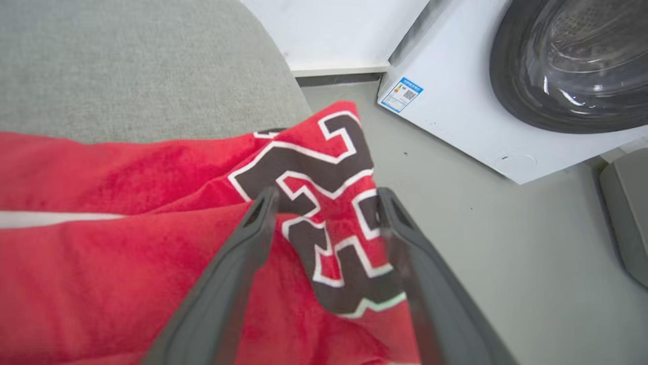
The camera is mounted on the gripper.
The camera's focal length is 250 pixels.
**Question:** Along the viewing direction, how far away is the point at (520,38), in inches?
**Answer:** ~19.3 in.

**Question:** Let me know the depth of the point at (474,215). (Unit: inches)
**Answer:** ~27.9 in.

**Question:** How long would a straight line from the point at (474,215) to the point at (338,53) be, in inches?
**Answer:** ~23.4 in.

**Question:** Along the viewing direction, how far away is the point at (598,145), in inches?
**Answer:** ~25.9 in.

